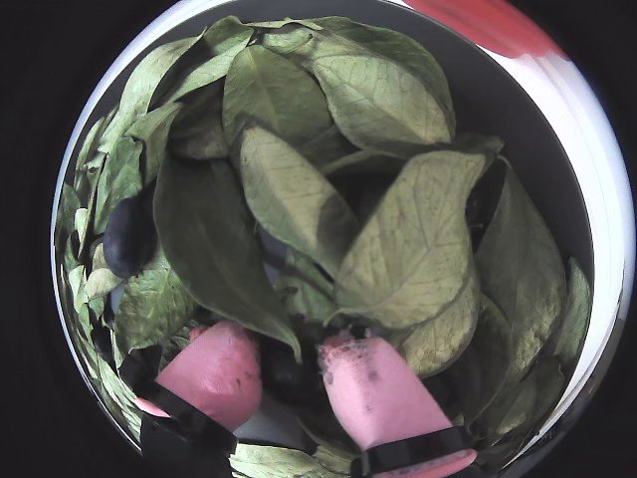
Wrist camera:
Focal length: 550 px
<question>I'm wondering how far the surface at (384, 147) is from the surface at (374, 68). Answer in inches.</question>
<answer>0.8 inches</answer>
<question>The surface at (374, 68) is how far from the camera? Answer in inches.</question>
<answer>4.7 inches</answer>
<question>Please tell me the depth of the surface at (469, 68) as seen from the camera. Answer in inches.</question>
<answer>5.1 inches</answer>
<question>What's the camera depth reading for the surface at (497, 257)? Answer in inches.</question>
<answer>4.9 inches</answer>
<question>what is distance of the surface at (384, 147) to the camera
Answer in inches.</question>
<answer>4.7 inches</answer>
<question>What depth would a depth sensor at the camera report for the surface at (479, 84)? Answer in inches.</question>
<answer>5.1 inches</answer>
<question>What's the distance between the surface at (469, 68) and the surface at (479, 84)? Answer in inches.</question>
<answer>0.2 inches</answer>
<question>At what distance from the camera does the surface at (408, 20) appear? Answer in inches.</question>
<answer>5.1 inches</answer>
